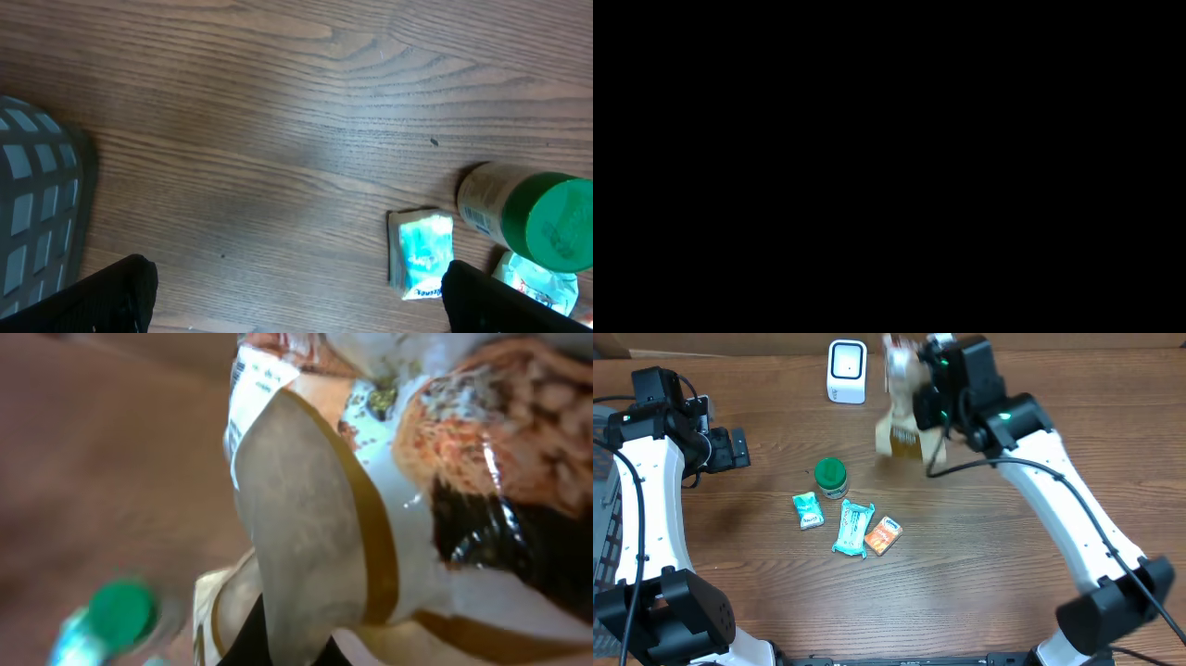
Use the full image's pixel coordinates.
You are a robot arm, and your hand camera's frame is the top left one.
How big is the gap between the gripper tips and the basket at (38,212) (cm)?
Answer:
17.7
